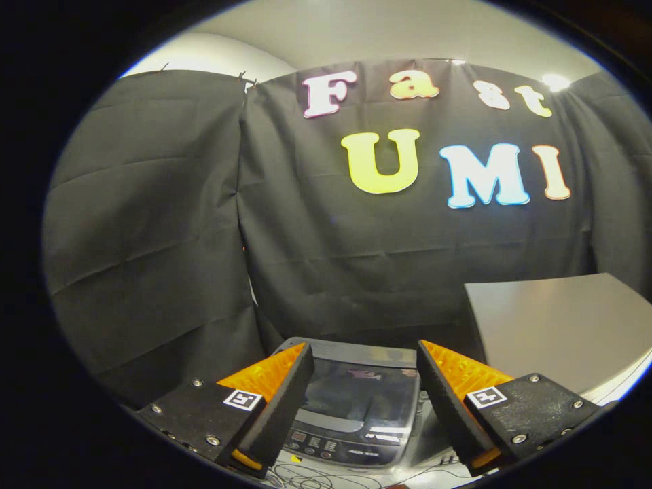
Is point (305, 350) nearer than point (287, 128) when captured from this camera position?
Yes

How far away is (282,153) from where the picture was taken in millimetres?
618

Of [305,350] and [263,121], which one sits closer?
[305,350]

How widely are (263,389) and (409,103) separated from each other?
778 mm

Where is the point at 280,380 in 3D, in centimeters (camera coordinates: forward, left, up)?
(9.3, 2.8, -7.9)

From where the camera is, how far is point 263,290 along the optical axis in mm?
650

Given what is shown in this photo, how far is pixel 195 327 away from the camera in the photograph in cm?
53.9

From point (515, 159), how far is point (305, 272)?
76.4cm

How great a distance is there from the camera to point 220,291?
62.1 cm

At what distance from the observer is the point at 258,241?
2.097ft

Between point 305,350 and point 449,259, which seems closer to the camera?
point 305,350

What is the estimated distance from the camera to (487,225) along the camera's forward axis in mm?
512

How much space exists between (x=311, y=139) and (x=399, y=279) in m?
0.54

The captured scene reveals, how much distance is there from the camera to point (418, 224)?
571mm

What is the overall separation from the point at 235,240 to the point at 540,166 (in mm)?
998

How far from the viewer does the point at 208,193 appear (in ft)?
2.03

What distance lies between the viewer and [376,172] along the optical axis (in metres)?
0.59

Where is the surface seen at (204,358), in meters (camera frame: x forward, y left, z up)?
(0.523, 0.400, -0.383)

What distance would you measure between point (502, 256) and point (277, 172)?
72.8 cm

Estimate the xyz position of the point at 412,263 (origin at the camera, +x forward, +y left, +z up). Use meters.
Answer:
(0.584, -0.240, -0.059)

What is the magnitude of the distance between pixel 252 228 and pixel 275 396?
60.9cm
